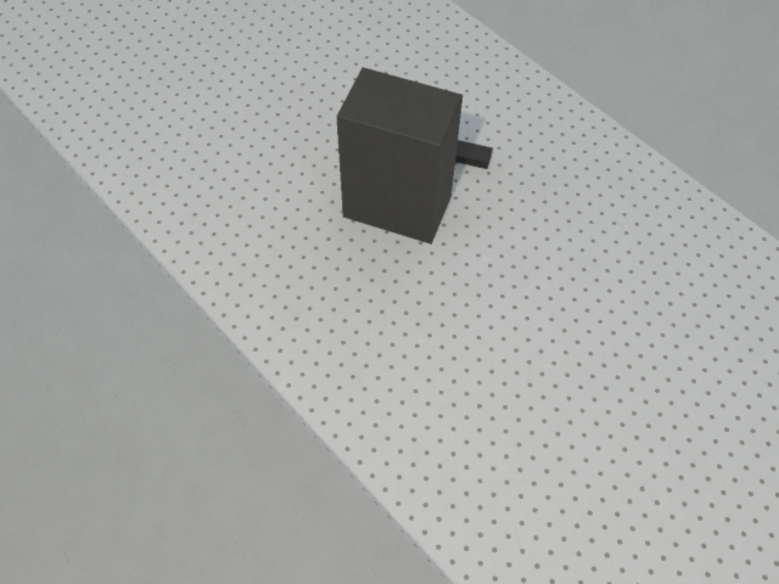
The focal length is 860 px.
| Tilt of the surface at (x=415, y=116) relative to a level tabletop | 0° |
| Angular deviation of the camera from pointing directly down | 30° |
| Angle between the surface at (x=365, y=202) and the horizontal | 90° |
